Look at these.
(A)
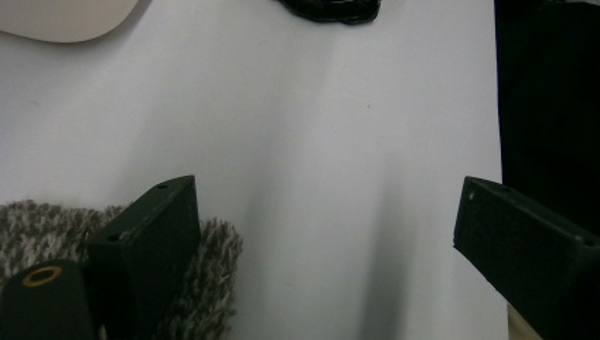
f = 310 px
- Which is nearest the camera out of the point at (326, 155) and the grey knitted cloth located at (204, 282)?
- Comparing the point at (326, 155) with the grey knitted cloth located at (204, 282), the nearer to the camera is the grey knitted cloth located at (204, 282).
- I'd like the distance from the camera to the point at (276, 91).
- The distance between the lens and the point at (276, 91) is 14.9 cm.
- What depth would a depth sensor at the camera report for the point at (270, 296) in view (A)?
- The z-distance from the camera to the point at (270, 296) in view (A) is 12.0 cm.
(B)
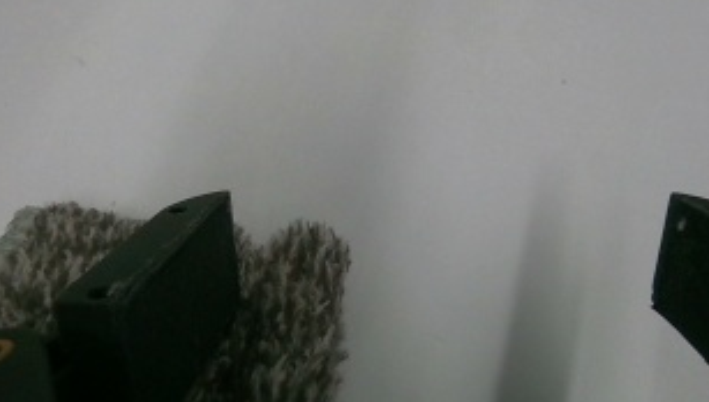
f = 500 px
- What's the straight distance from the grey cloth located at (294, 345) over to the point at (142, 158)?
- Straight-line distance, the grey cloth located at (294, 345) to the point at (142, 158): 8.3 cm.
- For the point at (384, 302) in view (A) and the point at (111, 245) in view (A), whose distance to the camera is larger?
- Of the point at (384, 302) in view (A) and the point at (111, 245) in view (A), the camera is farther from the point at (384, 302) in view (A).
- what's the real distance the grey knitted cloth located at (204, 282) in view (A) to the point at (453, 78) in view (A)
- The actual distance between the grey knitted cloth located at (204, 282) in view (A) and the point at (453, 78) in view (A) is close to 15.4 cm.
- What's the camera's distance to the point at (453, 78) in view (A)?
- In camera coordinates, the point at (453, 78) in view (A) has a depth of 16.2 cm.
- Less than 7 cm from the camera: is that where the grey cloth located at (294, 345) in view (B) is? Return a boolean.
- false
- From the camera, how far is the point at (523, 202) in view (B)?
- The point at (523, 202) in view (B) lies at roughly 14.6 cm from the camera.
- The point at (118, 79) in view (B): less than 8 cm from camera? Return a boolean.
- false
